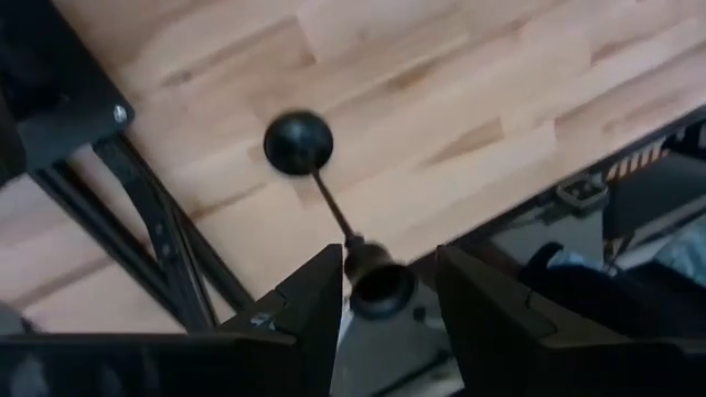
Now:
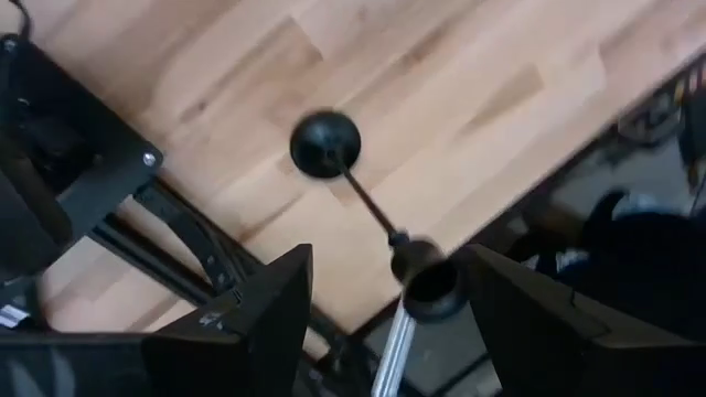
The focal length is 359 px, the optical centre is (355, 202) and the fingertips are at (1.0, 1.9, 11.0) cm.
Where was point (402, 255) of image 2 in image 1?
[355, 255]
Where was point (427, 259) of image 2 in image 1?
[377, 262]
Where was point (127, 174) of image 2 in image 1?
[91, 124]
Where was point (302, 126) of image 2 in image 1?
[281, 121]
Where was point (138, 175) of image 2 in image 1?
[103, 128]
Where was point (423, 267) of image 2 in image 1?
[372, 268]
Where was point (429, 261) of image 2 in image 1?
[379, 264]
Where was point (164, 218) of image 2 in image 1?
[120, 177]
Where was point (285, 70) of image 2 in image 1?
[277, 64]
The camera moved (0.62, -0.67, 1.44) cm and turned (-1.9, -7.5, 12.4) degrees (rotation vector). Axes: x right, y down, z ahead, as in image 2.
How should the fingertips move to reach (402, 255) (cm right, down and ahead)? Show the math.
In image 1: (355, 255)
Lens distortion: small
With the camera's turn undone = (355, 255) rotated by (1.9, 7.5, -12.4) degrees = (412, 237)
Shift in y = 237 − 255 = -18 px
Pixels from centre = 237 − 202 = 35 px
Depth = (focal length × move down − pixels from centre × move ahead) ÷ shift = (359 × (-0.67) − 35 × 1.44) ÷ (-18) = (-240.53 − 50.4) ÷ (-18) = -290.93 ÷ (-18) = 16.2 cm
Right of the camera = (x − centre x) × depth ÷ focal length = (402 − 355) × 16.2 ÷ 359 = 2.1 cm
Down from the camera = (y − centre y) × depth ÷ focal length = (255 − 202) × 16.2 ÷ 359 = 2.4 cm
From the fingertips = (right, down, depth) − fingertips = (2.1, 2.4, 16.2) − (1.0, 1.9, 11.0) = (1.1, 0.5, 5.2) cm
Is that point where the fingertips would close? no
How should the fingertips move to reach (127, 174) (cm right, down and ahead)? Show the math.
In image 1: (91, 124)
Lens distortion: small
With the camera's turn undone = (91, 124) rotated by (1.9, 7.5, -12.4) degrees = (145, 168)
Shift in x = 145 − 127 = 18 px
Pixels from centre = 145 − 355 = -210 px
Depth = (focal length × move right − pixels from centre × move ahead) ÷ shift = (359 × 0.62 − (-210) × 1.44) ÷ 18 = (222.58 − (-302.4)) ÷ 18 = 524.98 ÷ 18 = 29.2 cm
Right of the camera ≈ -18.8 cm
Down from the camera ≈ -2.3 cm
From the fingertips = (right, down, depth) − fingertips = (-18.8, -2.3, 29.2) − (1.0, 1.9, 11.0) = (-19.8, -4.2, 18.2) cm
Is that point where the fingertips would close? no
